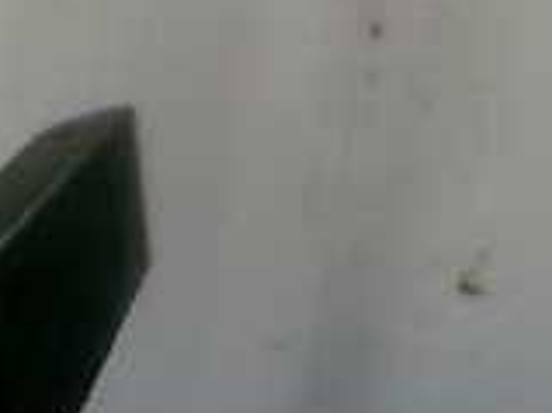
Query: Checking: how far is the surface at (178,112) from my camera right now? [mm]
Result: 214 millimeters
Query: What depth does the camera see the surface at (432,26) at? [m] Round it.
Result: 0.20 meters
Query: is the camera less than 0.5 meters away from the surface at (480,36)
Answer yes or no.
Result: yes
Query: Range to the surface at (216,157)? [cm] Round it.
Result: 21 centimeters
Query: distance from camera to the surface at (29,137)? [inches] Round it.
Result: 9 inches
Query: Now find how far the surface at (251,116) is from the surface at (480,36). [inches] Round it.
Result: 3 inches
